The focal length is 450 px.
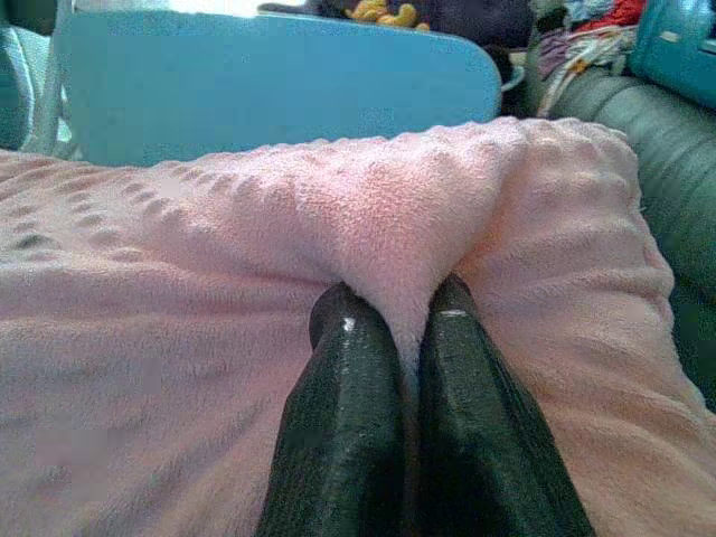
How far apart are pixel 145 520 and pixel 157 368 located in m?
0.03

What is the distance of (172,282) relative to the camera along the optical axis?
0.11 metres

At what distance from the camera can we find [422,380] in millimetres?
69

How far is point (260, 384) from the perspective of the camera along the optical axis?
10.0cm

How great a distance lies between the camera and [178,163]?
0.18 metres

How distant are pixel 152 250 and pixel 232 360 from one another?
0.134 feet

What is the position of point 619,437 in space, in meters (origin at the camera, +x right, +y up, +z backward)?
(0.050, -0.033, -0.087)

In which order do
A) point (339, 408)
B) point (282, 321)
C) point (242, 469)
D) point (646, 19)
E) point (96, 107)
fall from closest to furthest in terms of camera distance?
point (339, 408)
point (242, 469)
point (282, 321)
point (96, 107)
point (646, 19)

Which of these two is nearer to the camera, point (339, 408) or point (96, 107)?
point (339, 408)

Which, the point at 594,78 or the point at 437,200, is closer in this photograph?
the point at 437,200

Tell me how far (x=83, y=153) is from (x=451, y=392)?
464 millimetres

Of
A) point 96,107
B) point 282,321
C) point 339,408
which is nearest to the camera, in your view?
point 339,408

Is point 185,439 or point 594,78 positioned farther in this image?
point 594,78

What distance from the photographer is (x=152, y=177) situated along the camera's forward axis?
0.551ft

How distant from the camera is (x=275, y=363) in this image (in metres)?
0.10

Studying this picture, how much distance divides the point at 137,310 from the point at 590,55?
1304 mm

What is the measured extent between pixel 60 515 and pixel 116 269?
0.172 feet

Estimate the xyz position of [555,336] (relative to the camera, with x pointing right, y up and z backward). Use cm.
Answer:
(4.7, -1.7, -10.6)

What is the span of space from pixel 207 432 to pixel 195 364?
0.052 feet

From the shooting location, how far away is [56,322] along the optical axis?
102 mm

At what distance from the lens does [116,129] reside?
39.8 cm

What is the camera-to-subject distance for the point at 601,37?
44.47 inches

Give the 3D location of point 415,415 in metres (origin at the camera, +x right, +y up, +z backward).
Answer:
(0.009, -0.023, -0.069)
